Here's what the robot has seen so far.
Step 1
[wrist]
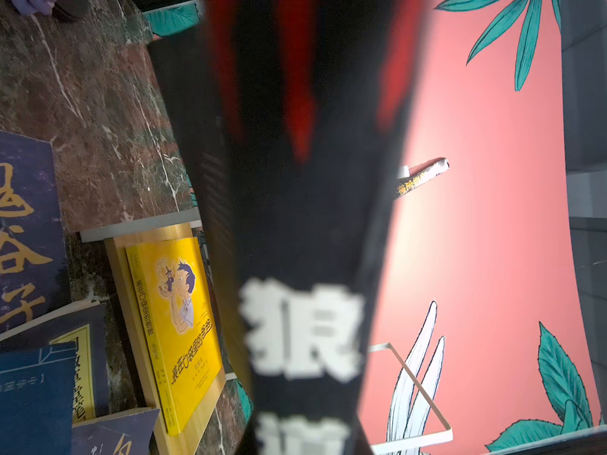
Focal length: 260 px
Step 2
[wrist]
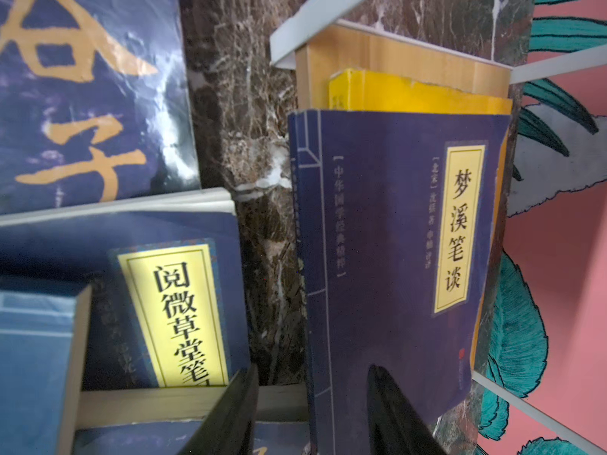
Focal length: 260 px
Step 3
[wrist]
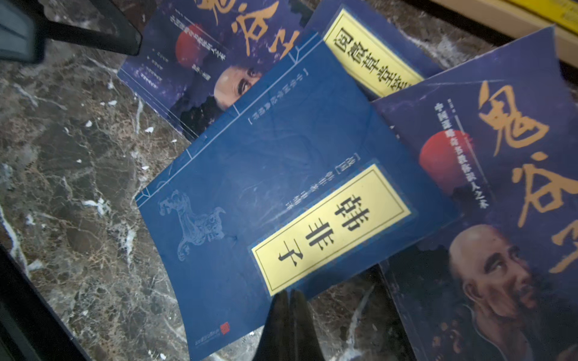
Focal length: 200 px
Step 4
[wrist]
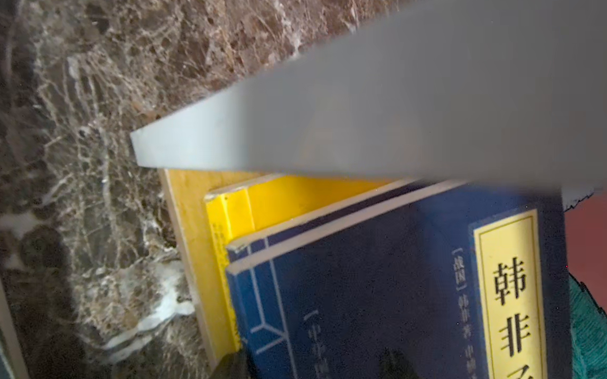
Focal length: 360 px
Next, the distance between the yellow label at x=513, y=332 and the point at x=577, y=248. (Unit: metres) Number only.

0.270

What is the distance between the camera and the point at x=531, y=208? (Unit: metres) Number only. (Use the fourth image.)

0.137

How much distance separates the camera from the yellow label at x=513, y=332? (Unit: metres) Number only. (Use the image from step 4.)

0.141

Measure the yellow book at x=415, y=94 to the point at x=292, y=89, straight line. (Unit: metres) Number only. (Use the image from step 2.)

0.067

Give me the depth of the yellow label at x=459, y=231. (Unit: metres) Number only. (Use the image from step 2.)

0.153

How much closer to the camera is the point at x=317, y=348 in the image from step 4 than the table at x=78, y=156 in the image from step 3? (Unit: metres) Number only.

0.098

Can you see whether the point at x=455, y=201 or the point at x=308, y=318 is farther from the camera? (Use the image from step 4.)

point at x=455, y=201

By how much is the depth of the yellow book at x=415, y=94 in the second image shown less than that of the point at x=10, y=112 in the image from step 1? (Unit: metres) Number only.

0.101

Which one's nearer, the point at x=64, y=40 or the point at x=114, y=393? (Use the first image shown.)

point at x=114, y=393

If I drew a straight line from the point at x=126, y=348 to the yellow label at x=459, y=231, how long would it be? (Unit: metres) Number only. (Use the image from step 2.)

0.180

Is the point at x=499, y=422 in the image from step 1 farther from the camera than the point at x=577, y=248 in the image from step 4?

Yes

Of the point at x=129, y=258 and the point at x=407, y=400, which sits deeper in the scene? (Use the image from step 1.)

point at x=407, y=400

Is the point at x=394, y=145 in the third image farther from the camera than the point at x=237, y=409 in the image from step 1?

No

